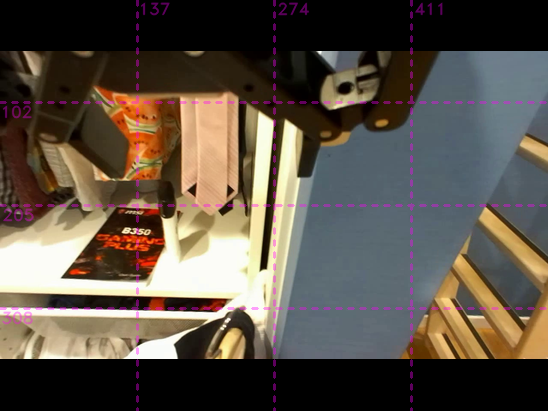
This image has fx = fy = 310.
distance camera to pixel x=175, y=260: 55.5 centimeters.
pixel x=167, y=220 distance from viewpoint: 49.7 centimeters.
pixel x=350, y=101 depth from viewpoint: 11.1 centimeters.
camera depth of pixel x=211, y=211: 41.8 centimeters.
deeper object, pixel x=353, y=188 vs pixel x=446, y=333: Pixel x=446, y=333.
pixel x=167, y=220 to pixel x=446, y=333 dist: 132.5 centimeters.
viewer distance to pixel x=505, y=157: 19.5 centimeters.
